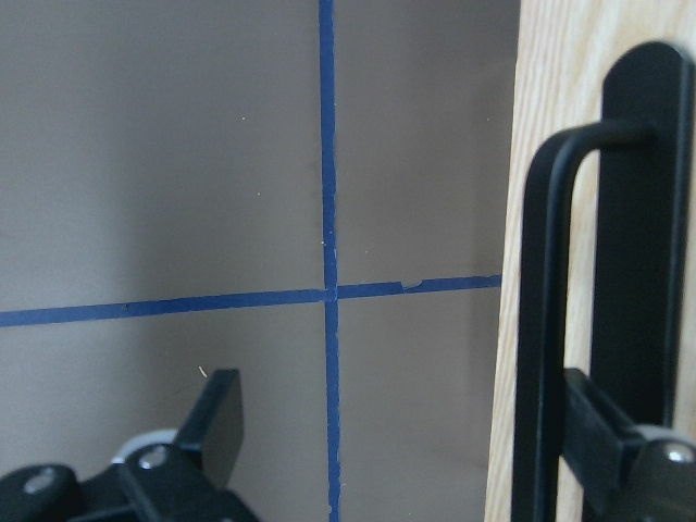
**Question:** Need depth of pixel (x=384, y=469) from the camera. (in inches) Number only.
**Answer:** 16.1

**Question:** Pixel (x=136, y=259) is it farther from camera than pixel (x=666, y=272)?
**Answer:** yes

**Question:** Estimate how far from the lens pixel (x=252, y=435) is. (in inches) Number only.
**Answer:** 14.9

